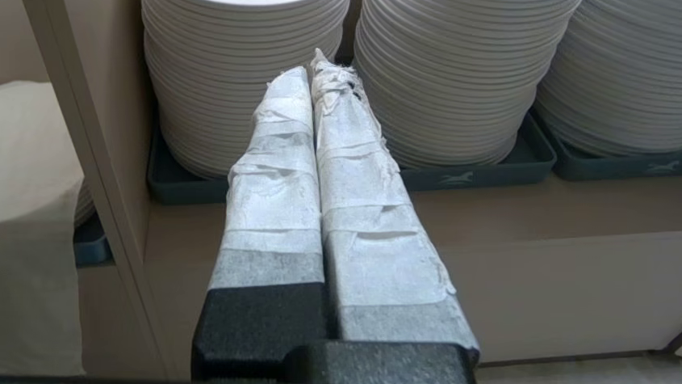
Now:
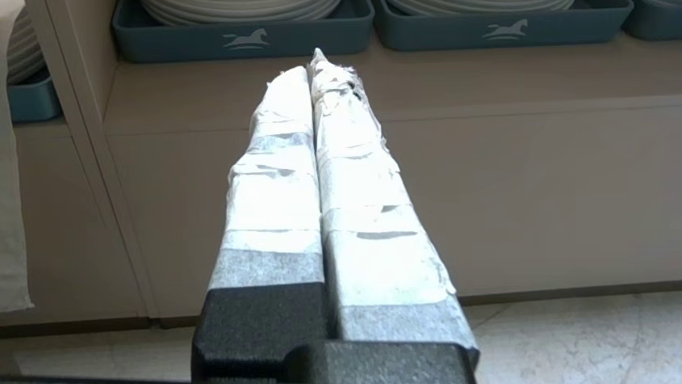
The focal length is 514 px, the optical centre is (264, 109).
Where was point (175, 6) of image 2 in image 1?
[197, 163]
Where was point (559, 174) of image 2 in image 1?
[500, 286]
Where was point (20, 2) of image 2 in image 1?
[80, 175]
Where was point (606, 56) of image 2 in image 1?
[537, 197]
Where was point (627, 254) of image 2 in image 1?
[566, 334]
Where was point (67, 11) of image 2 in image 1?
[122, 201]
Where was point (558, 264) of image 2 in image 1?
[509, 343]
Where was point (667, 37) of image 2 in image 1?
[588, 179]
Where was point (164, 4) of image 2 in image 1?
[188, 159]
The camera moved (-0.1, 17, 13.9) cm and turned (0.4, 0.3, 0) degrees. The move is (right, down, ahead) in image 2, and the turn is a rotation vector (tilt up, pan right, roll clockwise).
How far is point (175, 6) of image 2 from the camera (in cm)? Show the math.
In image 1: (197, 163)
Lens distortion: small
Without the rotation = (197, 163) rotated by (-0.4, -0.3, 0) degrees = (194, 167)
Disparity in y = 167 − 6 = 161 px
Pixels from centre = 167 − 109 = 58 px
Depth = (focal length × move down − pixels from centre × move ahead) ÷ disparity = (514 × 17 − 58 × 13.9) ÷ 161 = (8738 − 806.2) ÷ 161 = 7931.8 ÷ 161 = 49.3 cm
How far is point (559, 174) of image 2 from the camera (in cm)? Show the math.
In image 1: (500, 286)
Lens distortion: small
Without the rotation = (500, 286) rotated by (-0.4, -0.3, 0) degrees = (497, 290)
Disparity in y = 290 − 174 = 116 px
Pixels from centre = 290 − 109 = 181 px
Depth = (focal length × move down − pixels from centre × move ahead) ÷ disparity = (514 × 17 − 181 × 13.9) ÷ 116 = (8738 − 2515.9) ÷ 116 = 6222.1 ÷ 116 = 53.6 cm
